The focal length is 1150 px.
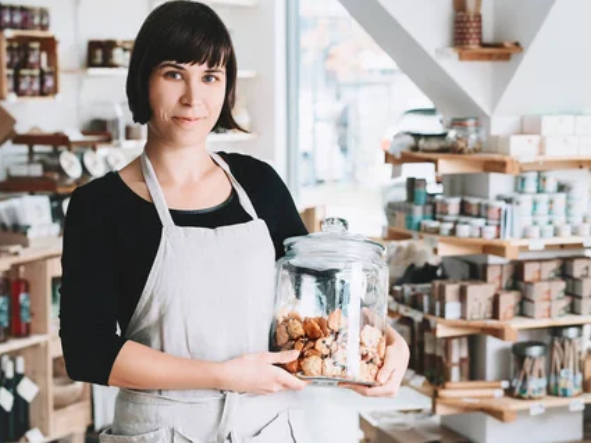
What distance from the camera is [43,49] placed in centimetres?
586

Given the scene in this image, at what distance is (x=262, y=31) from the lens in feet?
25.1

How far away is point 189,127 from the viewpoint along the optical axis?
81.6 inches

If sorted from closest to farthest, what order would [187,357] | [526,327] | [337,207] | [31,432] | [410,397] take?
[187,357] → [526,327] → [31,432] → [410,397] → [337,207]

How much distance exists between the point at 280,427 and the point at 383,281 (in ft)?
1.40

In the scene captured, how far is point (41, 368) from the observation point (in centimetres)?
533

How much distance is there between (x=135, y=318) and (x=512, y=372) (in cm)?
277

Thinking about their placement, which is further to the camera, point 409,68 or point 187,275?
point 409,68

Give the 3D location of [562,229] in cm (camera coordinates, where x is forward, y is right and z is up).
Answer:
(446, 104, -3)

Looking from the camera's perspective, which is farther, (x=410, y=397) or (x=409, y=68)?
(x=410, y=397)

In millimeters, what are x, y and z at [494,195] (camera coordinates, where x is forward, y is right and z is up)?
(4621, 802, 107)

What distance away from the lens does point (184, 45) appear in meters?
2.03

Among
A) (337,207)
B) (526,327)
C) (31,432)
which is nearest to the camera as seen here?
(526,327)

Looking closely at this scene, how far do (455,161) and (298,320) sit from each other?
2442mm

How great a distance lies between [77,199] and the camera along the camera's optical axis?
6.80 ft

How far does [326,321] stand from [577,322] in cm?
260

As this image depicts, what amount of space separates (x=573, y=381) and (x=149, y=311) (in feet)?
9.35

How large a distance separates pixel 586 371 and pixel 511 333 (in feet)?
1.61

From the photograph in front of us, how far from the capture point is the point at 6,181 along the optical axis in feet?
18.8

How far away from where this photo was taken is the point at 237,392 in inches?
81.6

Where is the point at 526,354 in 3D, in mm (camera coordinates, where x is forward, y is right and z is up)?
(4452, 899, -520)

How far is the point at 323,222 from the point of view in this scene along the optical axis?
7.64ft

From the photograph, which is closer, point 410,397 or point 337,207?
point 410,397
